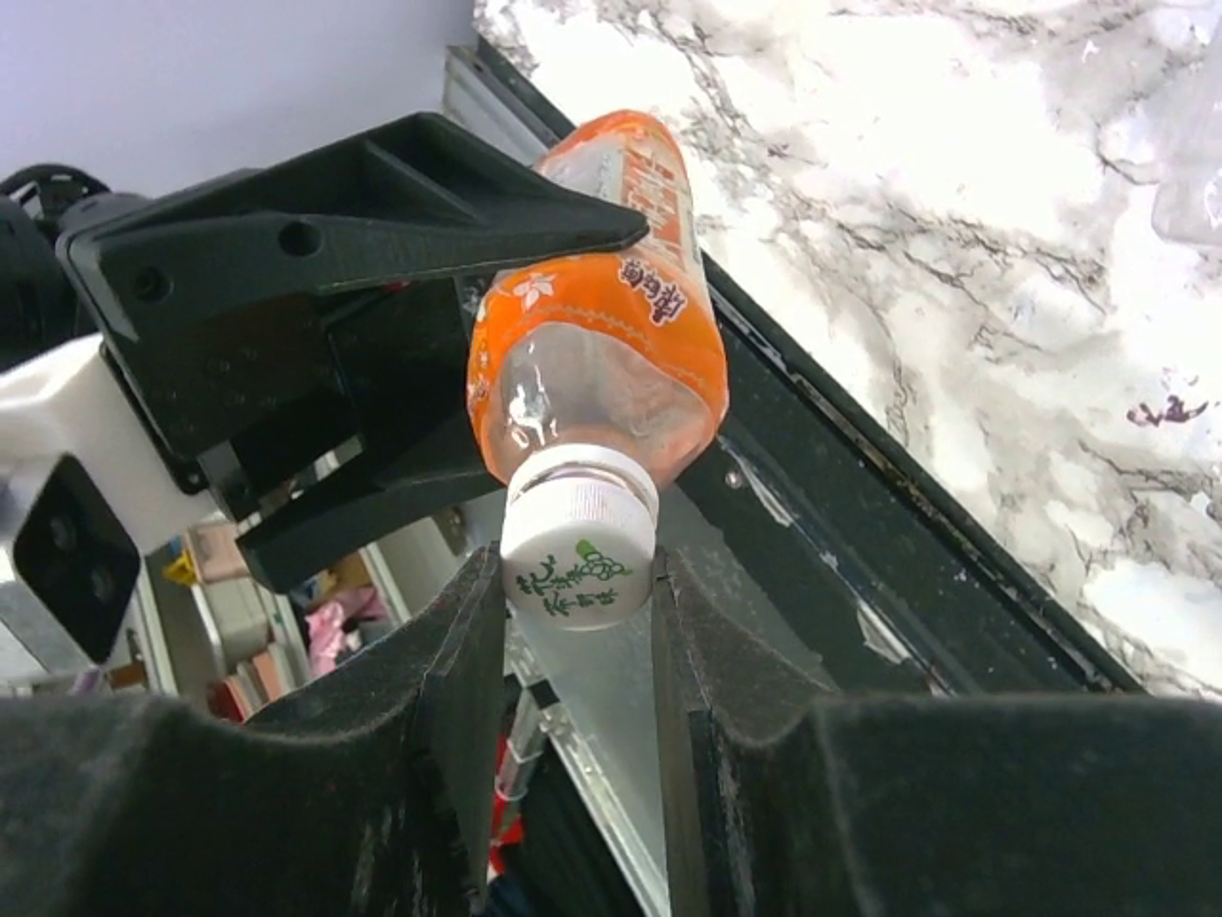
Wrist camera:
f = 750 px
sensor-to-bottle at (x=596, y=371) distance (inches) = 6.4
sensor-to-whitish round plastic cap distance (inches) = 5.2
required jaw opening for the whitish round plastic cap (inches) = 1.1
spatial distance the bottle at (x=596, y=371) to the whitish round plastic cap at (x=579, y=535) (inches) = 1.8
